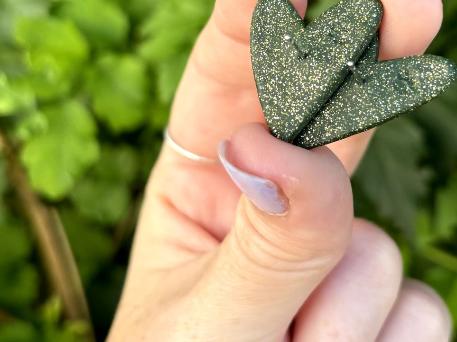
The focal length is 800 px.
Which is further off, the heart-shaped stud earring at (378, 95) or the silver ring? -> The silver ring
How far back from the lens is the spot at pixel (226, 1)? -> 13.7 centimeters
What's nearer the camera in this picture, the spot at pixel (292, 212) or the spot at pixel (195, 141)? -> The spot at pixel (292, 212)
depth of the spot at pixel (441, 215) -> 22.3 centimeters
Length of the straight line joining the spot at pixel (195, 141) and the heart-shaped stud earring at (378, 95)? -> 6.0 centimeters
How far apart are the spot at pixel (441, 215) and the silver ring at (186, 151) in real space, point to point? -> 8.6 centimeters
